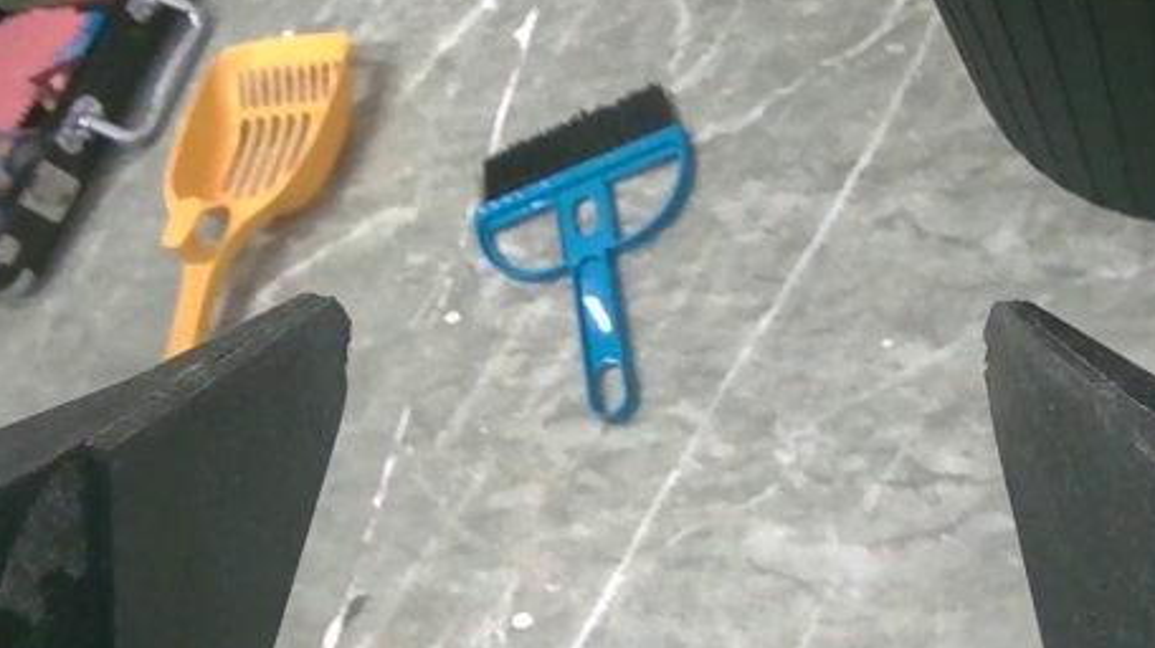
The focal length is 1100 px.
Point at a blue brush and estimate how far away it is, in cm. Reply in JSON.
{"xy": [550, 175], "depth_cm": 51.2}
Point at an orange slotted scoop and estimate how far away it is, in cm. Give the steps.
Position in the image: (259, 137)
Opposite edges: (175, 308), (311, 36)
Apparent size = √((311 − 175)² + (308 − 36)²) = 304 px
Actual size ≈ 16.1 cm
Distance from the camera = focal length × actual size / apparent size = 1100 × 16.1 / 304 = 58.3 cm
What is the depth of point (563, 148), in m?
0.52
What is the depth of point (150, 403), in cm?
10.3
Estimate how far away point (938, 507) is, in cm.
37.3
